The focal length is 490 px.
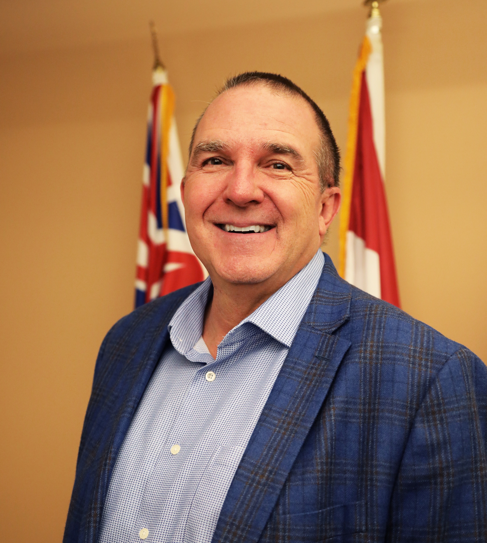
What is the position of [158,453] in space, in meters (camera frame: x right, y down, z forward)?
(-0.17, 0.37, 0.99)

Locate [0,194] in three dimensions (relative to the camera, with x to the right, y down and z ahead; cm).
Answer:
(-140, -44, 283)

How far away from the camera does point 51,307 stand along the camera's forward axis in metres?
2.74

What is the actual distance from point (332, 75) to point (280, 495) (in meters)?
2.10

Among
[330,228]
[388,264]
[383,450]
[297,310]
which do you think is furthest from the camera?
[330,228]

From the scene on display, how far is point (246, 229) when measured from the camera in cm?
109

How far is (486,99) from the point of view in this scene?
2.23 meters

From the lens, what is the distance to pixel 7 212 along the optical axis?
2.82 metres

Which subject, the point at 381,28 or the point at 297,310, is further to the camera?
the point at 381,28

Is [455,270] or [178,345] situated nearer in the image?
[178,345]

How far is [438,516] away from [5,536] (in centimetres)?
269

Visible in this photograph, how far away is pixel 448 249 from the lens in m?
2.26

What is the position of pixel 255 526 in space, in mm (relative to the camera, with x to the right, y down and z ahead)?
(21, 426, 819)

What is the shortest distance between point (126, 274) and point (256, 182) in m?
1.76

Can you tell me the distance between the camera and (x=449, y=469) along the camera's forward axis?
2.71 feet

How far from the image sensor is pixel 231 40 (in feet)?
8.34

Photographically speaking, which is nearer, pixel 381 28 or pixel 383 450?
pixel 383 450

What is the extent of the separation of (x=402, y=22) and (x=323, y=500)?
223cm

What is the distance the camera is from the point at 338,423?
2.92 ft

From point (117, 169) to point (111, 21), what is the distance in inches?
30.8

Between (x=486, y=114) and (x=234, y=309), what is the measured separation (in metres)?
1.75

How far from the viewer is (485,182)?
2.22 meters

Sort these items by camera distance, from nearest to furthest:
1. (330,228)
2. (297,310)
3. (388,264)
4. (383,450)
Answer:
(383,450)
(297,310)
(388,264)
(330,228)
